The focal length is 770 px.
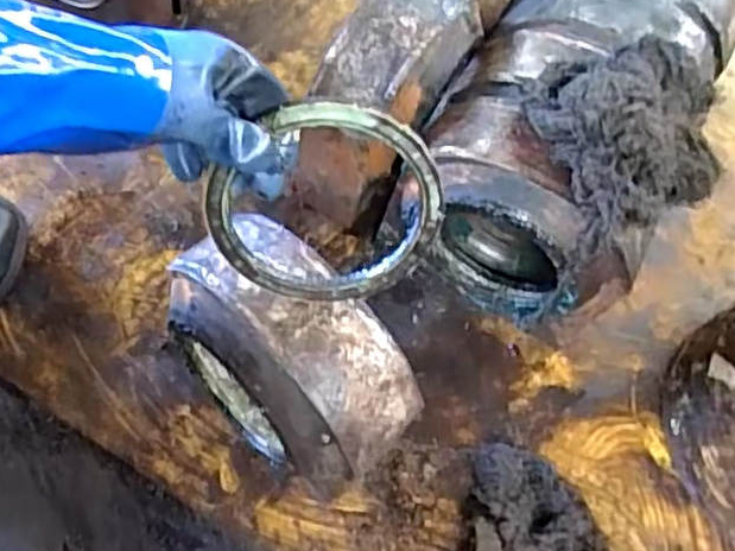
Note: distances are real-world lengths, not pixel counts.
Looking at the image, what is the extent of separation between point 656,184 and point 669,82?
0.097 metres

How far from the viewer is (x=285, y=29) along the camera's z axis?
100.3 cm

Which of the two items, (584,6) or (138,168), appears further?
(138,168)

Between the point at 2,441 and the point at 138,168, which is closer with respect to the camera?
the point at 2,441

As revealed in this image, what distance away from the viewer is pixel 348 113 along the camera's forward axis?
1.584ft

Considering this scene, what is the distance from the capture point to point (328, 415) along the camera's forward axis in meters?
0.568

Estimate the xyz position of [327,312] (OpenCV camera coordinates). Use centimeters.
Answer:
(-3.3, 2.7, 58.0)

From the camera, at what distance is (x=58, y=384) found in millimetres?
762

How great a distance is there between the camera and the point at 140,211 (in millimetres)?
858

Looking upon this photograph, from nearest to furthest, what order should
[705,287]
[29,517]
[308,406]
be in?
1. [308,406]
2. [29,517]
3. [705,287]

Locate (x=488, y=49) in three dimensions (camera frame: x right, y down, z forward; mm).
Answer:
(123, -236, 792)

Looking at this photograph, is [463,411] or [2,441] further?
[463,411]

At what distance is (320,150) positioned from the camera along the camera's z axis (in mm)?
804

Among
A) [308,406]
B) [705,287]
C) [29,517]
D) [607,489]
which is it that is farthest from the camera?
[705,287]

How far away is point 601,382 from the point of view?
34.13 inches

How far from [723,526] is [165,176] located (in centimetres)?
68.4

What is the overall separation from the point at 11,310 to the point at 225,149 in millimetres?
445

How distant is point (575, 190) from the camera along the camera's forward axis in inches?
26.10

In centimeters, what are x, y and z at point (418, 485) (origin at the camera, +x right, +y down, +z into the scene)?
(4.6, 20.2, 78.2)

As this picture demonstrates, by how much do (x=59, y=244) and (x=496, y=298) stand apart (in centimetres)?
47.6

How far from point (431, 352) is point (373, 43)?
1.113ft

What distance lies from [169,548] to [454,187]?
1.402 feet

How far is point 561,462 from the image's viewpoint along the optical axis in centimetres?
82.2
